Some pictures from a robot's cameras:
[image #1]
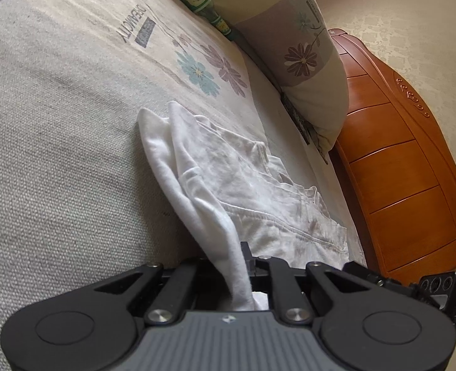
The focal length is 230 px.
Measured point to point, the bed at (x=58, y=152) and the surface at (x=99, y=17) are 144 mm apart.
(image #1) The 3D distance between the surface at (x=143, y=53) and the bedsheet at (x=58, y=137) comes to 131 mm.
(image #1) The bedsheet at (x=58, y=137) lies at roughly 86 mm from the camera.
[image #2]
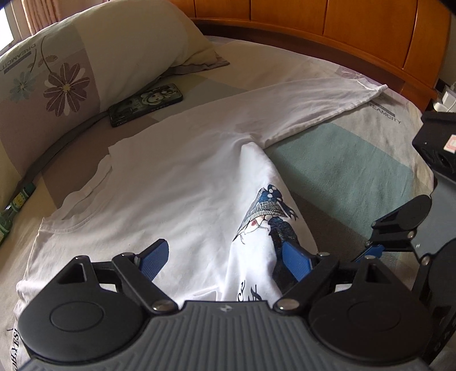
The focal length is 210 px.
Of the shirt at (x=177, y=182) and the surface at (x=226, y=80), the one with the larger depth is the surface at (x=226, y=80).
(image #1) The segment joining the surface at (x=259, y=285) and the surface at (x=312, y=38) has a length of 659 mm.
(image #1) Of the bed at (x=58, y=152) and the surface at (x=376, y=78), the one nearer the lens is the bed at (x=58, y=152).
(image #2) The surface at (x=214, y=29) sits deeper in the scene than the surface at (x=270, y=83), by 231 mm.
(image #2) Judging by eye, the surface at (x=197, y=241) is 236 mm from the camera.
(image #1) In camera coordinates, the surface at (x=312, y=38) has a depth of 522 mm.
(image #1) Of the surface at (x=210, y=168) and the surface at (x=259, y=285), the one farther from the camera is the surface at (x=210, y=168).
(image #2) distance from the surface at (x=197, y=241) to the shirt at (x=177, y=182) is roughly 89 mm
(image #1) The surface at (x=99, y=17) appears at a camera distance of 138 mm.
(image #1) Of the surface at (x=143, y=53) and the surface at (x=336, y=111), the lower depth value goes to the surface at (x=143, y=53).
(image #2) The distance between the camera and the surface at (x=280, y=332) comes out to 48 mm.
